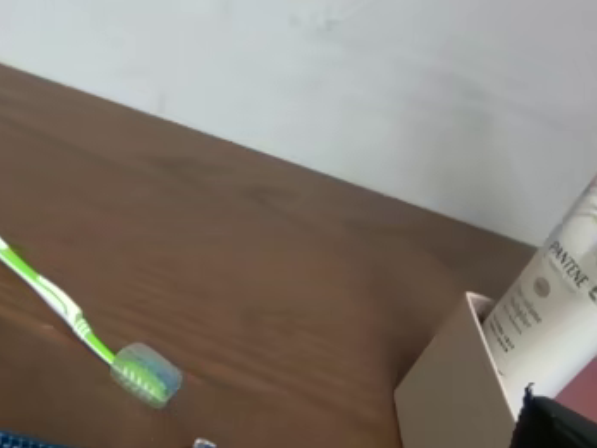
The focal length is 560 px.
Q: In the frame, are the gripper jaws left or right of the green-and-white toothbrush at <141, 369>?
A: right
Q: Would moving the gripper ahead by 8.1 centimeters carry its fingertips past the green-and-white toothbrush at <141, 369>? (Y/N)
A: N
